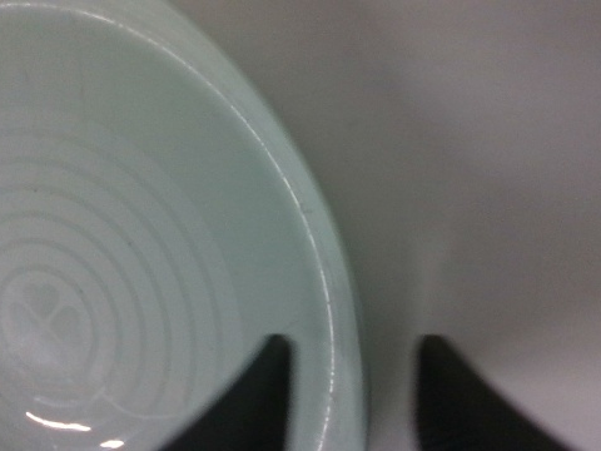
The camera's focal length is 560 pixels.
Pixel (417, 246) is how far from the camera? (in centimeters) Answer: 12.0 cm
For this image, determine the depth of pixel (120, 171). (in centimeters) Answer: 13.0 cm
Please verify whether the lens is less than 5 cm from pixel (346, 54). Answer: No
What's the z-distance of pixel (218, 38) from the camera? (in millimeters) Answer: 122 mm
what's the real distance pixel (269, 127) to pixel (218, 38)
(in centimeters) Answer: 2.2 cm
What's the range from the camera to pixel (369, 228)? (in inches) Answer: 4.8 in
